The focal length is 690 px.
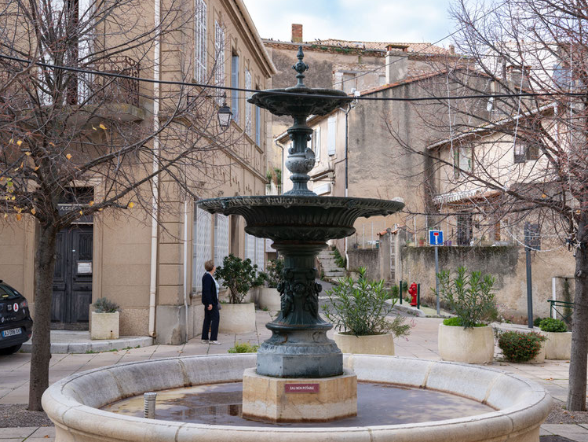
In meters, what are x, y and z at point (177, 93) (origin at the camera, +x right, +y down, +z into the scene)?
(-1.58, -1.73, 9.46)

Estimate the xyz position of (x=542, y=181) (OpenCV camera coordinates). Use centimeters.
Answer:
(305, -49, 847)

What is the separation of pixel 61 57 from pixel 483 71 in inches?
206

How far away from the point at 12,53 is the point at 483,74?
5.86 meters

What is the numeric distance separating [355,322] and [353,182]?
67.5 ft

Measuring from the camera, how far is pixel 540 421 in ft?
16.8

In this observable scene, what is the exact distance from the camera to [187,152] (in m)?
8.12

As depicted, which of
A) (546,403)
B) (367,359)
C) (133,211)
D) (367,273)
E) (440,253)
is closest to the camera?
(546,403)

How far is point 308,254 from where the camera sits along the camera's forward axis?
6.39 metres

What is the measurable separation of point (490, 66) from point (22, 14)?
19.2 feet

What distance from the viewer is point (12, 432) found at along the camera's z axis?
7097 mm

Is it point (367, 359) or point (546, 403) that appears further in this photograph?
point (367, 359)

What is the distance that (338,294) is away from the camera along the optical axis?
1084 cm

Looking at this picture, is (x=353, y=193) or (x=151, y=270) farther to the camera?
(x=353, y=193)

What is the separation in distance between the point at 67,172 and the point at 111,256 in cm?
642

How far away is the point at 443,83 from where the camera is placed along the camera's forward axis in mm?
9549

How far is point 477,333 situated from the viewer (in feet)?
39.6

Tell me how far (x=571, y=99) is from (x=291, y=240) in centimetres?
373

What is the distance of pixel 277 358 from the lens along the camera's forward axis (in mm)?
6010

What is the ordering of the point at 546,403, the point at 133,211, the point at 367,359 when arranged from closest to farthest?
1. the point at 546,403
2. the point at 367,359
3. the point at 133,211

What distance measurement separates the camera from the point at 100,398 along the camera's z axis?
21.1ft

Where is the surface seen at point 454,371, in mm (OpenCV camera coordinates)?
(1677, 1566, 7213)

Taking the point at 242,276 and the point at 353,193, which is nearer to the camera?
the point at 242,276
